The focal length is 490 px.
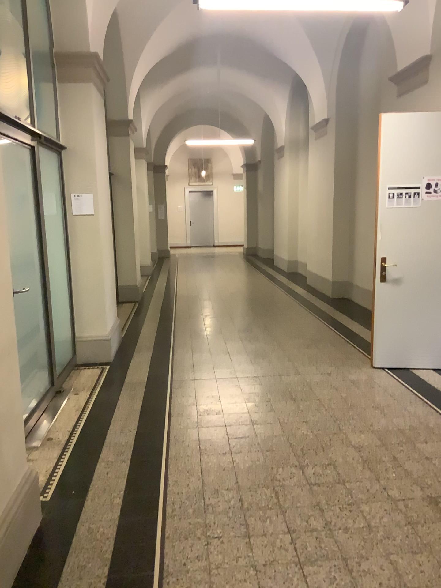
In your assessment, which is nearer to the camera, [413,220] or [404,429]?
[404,429]

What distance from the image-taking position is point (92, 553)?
7.33 ft

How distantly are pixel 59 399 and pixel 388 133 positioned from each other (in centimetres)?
369

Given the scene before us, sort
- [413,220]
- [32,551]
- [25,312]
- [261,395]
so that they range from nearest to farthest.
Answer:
[32,551]
[25,312]
[261,395]
[413,220]

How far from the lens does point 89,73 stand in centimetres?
469

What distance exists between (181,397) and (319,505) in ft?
5.81

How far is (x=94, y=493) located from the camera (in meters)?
2.70

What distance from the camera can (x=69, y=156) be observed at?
4.85 meters

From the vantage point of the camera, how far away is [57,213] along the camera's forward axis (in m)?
4.83

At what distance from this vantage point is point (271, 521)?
2.44 metres

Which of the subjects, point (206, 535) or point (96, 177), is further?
point (96, 177)

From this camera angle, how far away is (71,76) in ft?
15.3

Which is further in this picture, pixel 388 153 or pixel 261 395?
pixel 388 153

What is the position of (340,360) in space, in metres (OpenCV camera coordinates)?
(1.21, 0.74, 4.91)

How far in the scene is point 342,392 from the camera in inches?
161

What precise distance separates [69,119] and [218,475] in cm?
365

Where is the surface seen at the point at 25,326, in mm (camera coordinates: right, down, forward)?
(-1274, 253, 3199)

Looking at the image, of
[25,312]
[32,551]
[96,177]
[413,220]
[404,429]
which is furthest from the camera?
[96,177]

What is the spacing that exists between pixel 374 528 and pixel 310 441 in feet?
3.02

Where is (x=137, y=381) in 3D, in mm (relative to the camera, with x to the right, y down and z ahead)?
(-756, 867, 4512)

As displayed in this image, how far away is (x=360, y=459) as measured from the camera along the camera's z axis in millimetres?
3014

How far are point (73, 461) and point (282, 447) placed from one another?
4.38ft

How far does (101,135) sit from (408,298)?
338cm
